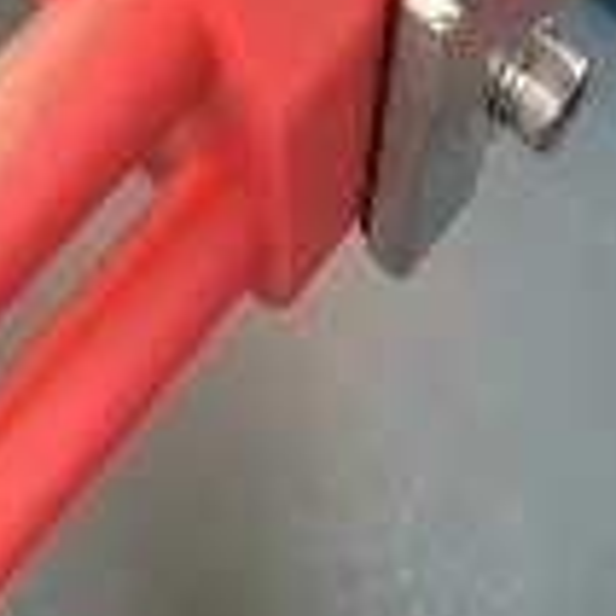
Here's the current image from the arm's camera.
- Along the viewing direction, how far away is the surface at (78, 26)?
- About 4.0 in.
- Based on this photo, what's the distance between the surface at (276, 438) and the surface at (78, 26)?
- About 5.9 in.
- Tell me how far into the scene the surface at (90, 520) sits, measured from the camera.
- About 9.1 in.
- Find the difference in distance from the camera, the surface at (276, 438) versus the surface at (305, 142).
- About 5.1 in.
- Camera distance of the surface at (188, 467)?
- About 9.4 in.
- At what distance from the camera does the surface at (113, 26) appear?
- About 4.0 in.
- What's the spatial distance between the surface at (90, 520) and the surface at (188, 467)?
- About 1.1 in.
